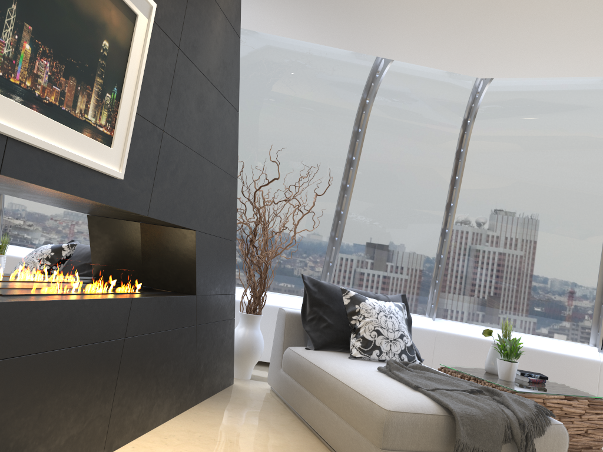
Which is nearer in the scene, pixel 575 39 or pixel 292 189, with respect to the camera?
pixel 575 39

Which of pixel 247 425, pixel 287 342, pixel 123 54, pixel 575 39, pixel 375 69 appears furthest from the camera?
pixel 375 69

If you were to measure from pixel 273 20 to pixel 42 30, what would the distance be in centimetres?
261

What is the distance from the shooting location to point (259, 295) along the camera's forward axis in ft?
15.4

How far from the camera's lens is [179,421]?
3.17 meters

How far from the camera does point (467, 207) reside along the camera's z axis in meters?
5.78

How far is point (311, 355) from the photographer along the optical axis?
377 centimetres

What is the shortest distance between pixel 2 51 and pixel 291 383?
2.96m

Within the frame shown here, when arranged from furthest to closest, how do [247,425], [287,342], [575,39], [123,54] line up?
[287,342], [575,39], [247,425], [123,54]

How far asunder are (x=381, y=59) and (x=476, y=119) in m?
1.28

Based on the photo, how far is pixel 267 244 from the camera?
15.8ft

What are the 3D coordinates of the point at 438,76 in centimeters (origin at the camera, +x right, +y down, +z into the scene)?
(137, -150, 524)

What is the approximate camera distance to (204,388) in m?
3.69

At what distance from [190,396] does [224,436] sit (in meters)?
0.52

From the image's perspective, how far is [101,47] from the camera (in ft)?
6.64

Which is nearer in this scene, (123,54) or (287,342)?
(123,54)

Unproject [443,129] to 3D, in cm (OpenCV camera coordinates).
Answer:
(154, -105, 565)

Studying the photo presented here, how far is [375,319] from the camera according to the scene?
390 centimetres

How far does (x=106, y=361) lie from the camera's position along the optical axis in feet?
7.82

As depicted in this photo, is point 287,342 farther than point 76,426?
Yes

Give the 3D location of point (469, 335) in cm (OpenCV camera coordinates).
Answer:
(175, 115, 546)

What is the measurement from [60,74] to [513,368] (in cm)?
376

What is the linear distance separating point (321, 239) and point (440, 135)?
1.72m
